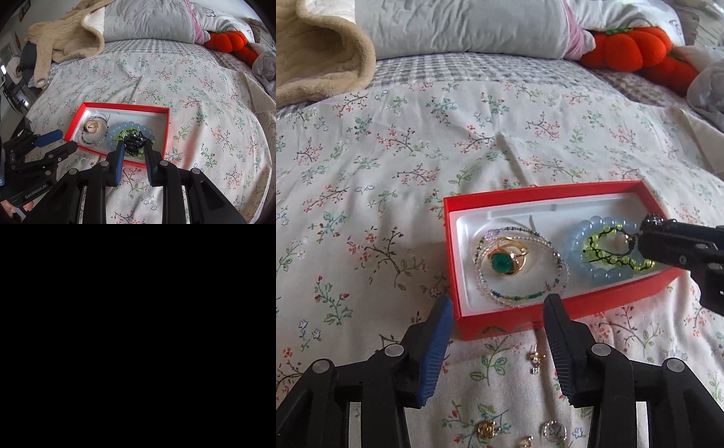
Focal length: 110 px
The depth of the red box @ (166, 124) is 158 mm.
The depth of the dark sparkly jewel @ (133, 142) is 120 mm.
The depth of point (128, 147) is 122 mm.
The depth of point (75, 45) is 578 mm.
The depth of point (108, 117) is 203 mm.
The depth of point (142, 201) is 130 mm.
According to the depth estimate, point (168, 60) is 325 mm from the camera.
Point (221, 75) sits 265 mm from the camera.
